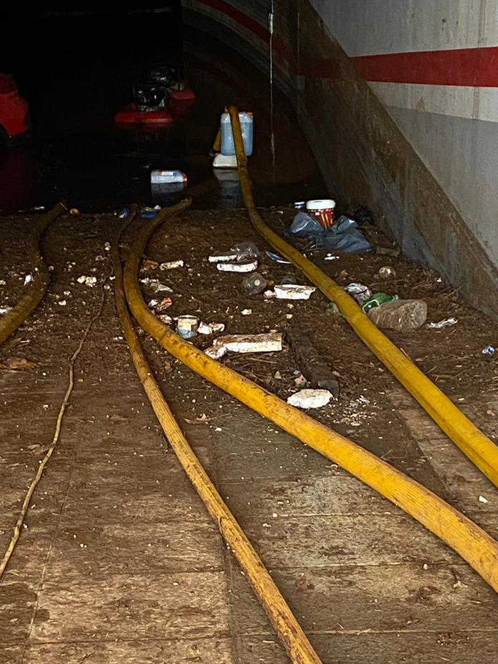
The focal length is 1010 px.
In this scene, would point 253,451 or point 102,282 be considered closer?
point 253,451

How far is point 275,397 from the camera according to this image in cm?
492

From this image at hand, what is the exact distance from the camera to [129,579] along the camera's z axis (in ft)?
11.5

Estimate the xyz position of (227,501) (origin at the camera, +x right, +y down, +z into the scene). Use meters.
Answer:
(-0.09, 0.69, 4.09)

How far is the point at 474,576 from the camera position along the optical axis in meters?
3.50

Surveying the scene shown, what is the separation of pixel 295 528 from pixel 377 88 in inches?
242

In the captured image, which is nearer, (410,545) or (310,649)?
(310,649)

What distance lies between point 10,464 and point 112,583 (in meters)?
1.22

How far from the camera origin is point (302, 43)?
14285mm

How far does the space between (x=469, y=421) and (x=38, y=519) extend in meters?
1.99

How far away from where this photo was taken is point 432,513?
371cm

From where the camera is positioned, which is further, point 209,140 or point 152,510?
point 209,140

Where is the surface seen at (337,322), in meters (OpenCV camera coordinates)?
(0.57, -0.06, 6.50)

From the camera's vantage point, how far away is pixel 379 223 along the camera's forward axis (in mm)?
9187

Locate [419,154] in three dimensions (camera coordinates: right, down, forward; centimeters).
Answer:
(129, -135, 780)

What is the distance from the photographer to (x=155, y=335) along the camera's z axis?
6.10m

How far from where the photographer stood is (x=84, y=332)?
6436 millimetres

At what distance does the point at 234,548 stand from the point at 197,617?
0.40 meters

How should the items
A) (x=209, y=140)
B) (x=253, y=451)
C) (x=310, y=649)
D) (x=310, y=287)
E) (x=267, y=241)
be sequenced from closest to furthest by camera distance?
1. (x=310, y=649)
2. (x=253, y=451)
3. (x=310, y=287)
4. (x=267, y=241)
5. (x=209, y=140)

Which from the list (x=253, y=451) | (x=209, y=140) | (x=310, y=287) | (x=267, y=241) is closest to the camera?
(x=253, y=451)

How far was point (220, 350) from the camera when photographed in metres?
5.78

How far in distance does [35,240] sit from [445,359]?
4.10 metres

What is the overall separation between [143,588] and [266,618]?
0.47 meters
